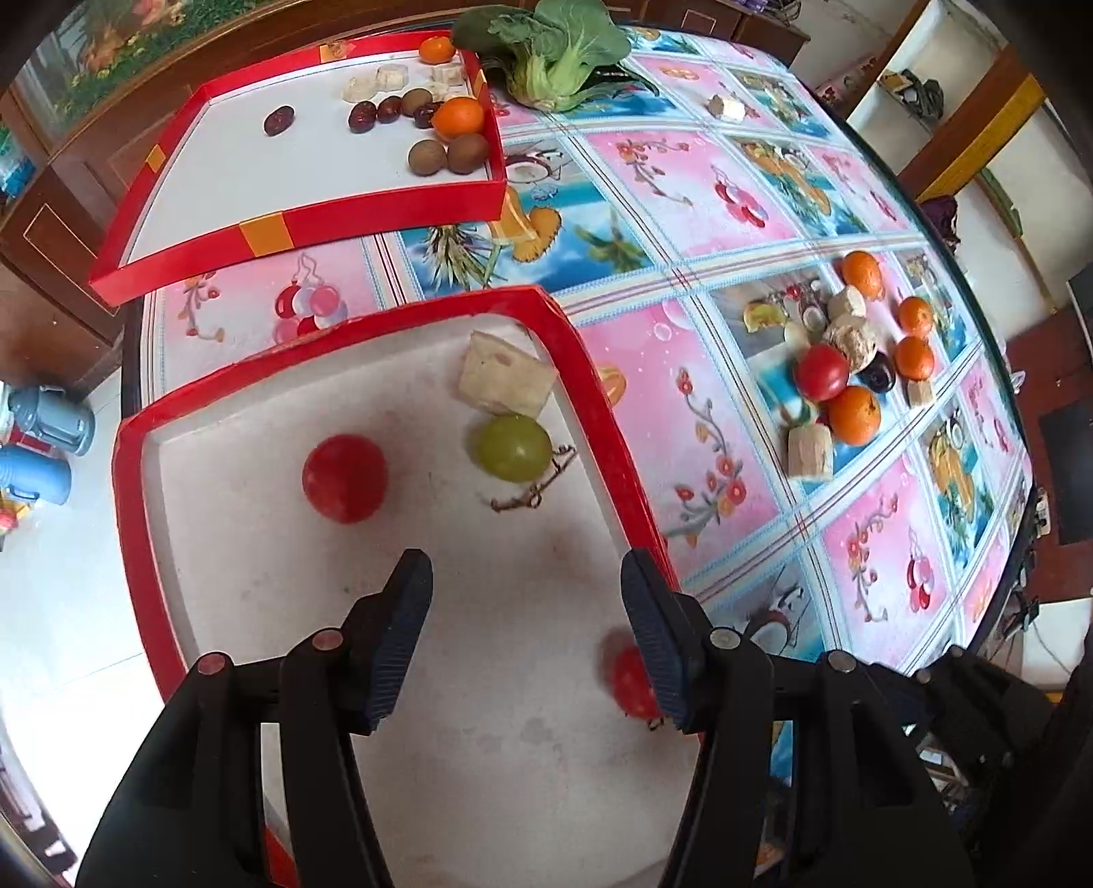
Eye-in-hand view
Keeping the red tomato near (x=821, y=374) visible while masking the beige chunk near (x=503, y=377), from which side of the image should a card slide in: left or right?
left
Placing cropped thumbnails of the orange near (x=855, y=411) and the green fruit near (x=514, y=448) side by side in their original left-to-right order, which would be at the left end, the orange near (x=855, y=411) or the green fruit near (x=514, y=448)?
the green fruit
Nudge the orange near (x=855, y=411) a little leftward in the picture: are the beige chunk and the orange near (x=855, y=411) then closer together or further apart?
closer together
If a robot asked for the item further left, in the camera's view, chose wrongly, which did it take, the green fruit near (x=514, y=448) or the red tomato near (x=821, y=374)?
the red tomato
